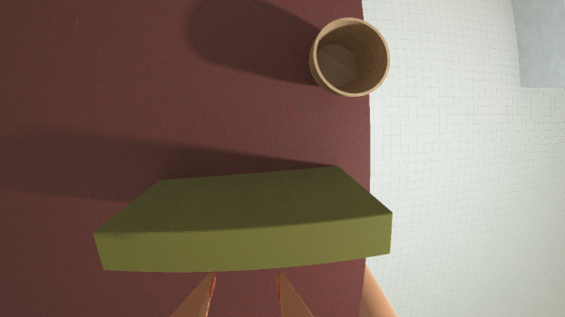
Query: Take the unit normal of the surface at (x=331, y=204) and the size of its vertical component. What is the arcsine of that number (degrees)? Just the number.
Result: 0
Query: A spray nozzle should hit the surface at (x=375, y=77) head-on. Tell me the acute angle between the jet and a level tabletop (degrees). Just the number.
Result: 3
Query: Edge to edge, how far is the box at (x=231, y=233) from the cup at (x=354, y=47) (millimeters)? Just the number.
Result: 82
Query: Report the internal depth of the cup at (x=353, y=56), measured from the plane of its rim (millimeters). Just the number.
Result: 72
